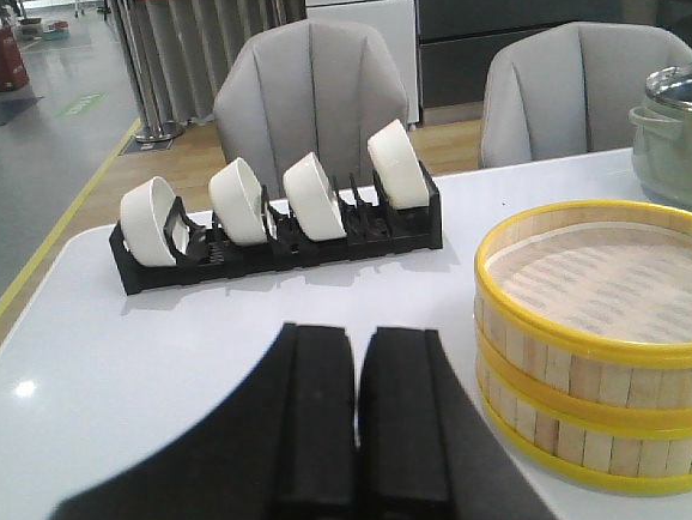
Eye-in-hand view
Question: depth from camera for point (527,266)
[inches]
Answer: It's 20.8in away.

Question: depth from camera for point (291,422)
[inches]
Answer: It's 3.3in away.

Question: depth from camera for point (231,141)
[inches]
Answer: It's 58.8in away.

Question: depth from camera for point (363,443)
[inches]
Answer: It's 3.4in away.

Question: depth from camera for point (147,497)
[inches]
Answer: It's 2.6in away.

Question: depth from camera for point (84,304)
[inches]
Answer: It's 29.0in away.

